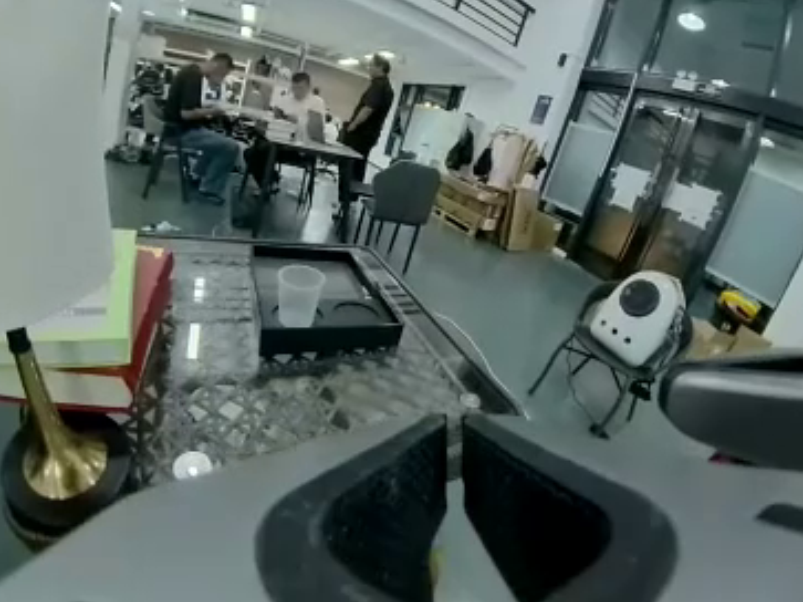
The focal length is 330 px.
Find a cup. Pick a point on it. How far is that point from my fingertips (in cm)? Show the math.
Where the fingertips would meet: pixel (463, 408), depth ~ 11.0 cm
Cup: pixel (304, 297), depth ~ 43.9 cm
Ahead = object depth - fingertip depth = 43.9 - 11.0 = 32.9 cm
Right of the fingertips ~ -19.6 cm
Down from the fingertips ~ 0.6 cm
Straight-line distance = sqrt(ahead**2 + right**2 + down**2) = sqrt(32.9**2 + (-19.6)**2 + 0.6**2) = 38.3 cm
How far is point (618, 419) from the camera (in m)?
1.540
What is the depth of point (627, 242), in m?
3.969
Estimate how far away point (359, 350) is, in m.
0.509
